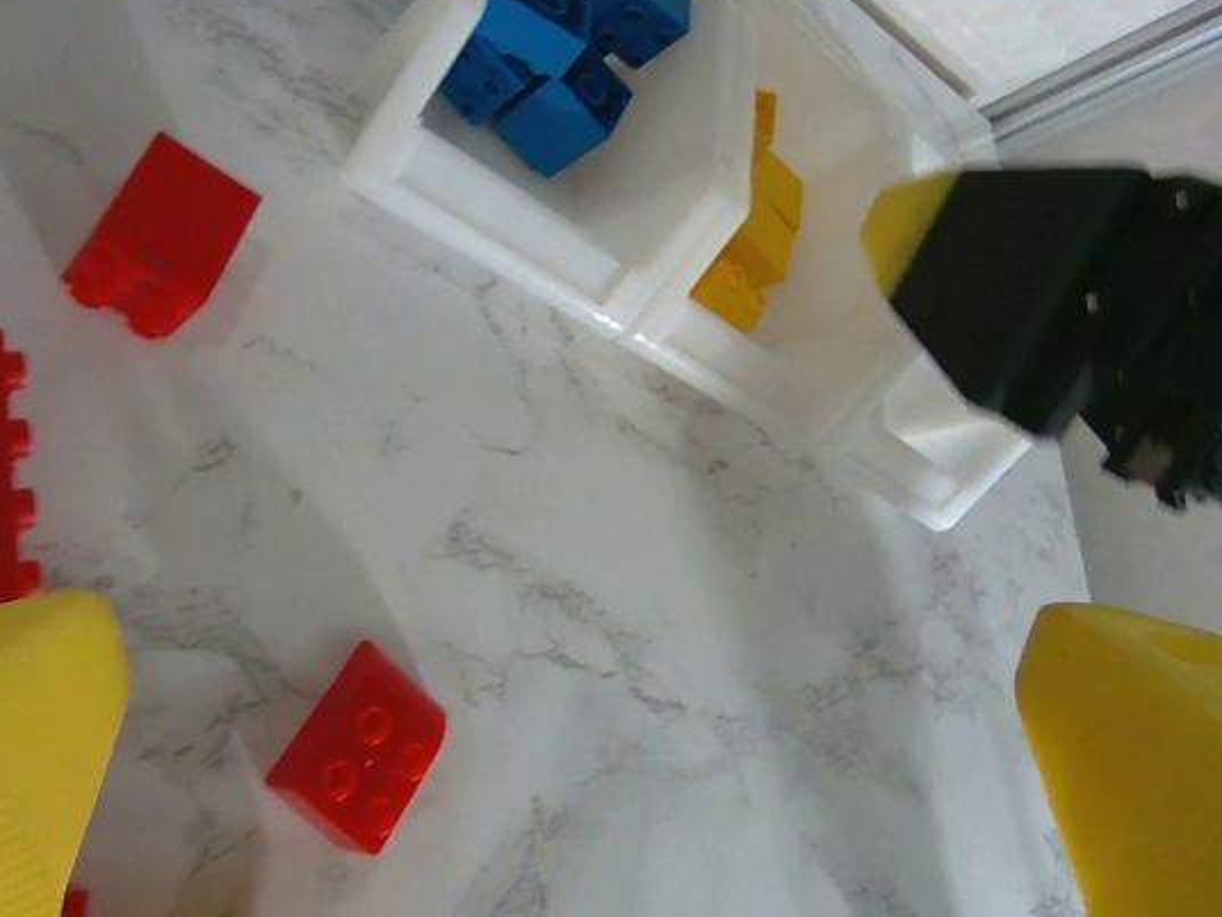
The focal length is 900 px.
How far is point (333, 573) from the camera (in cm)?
26.6
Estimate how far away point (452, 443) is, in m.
0.308
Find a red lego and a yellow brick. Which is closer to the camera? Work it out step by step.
Red lego: at (151, 261), depth ≈ 22.3 cm
Yellow brick: at (726, 290), depth ≈ 38.8 cm
Compare the depths: 22.3 < 38.8
Answer: red lego
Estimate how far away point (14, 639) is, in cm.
7.8
